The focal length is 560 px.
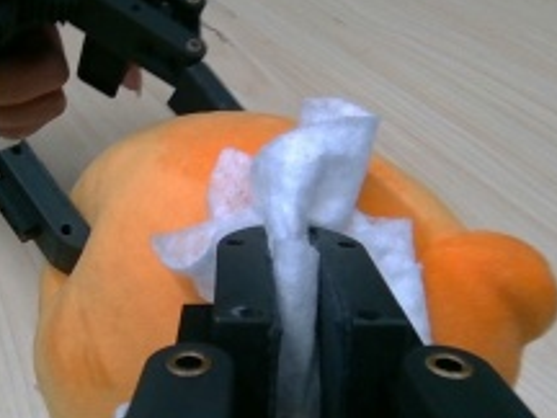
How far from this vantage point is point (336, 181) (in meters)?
0.11

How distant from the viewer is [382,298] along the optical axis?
0.261ft

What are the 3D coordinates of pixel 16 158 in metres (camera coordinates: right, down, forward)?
(-0.072, -0.014, 0.149)

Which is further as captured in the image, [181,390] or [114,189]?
[114,189]

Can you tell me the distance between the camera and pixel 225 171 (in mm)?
124

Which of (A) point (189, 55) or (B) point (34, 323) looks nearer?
(A) point (189, 55)

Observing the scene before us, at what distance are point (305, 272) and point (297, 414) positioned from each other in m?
0.02

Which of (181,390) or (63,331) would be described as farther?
(63,331)

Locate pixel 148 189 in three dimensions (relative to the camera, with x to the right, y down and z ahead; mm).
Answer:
(-30, -4, 126)

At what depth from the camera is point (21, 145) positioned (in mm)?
152

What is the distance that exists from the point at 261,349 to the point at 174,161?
0.226 feet

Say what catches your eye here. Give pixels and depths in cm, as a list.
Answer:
- toy (122, 259): 11.6 cm
- crumpled white wipe (315, 161): 10.2 cm

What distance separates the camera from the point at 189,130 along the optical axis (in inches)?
5.70

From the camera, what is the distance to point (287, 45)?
15.59 inches

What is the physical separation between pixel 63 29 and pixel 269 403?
0.41 m

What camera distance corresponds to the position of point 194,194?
0.400 ft

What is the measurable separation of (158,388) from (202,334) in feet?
0.07

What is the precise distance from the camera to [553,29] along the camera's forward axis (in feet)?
1.33
